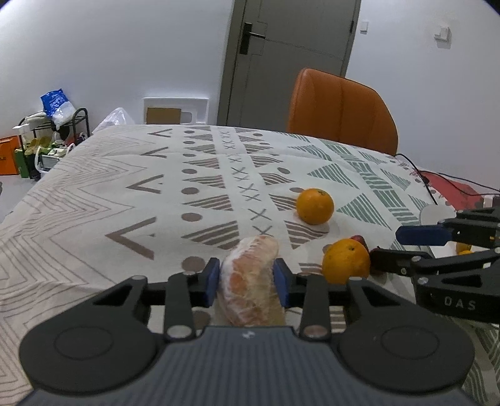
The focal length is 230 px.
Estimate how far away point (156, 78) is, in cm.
129.7
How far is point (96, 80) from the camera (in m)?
1.189
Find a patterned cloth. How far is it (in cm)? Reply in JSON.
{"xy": [150, 200], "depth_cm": 21.7}
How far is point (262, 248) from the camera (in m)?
0.158
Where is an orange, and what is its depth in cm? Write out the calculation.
Location: (315, 206)
Edges: (315, 188), (315, 224)
Size in pixels = 224 - 188 = 36 px
Real size ≈ 3.6 cm
Depth = focal length × real size / size in pixels = 230 × 3.6 / 36 = 23.0 cm
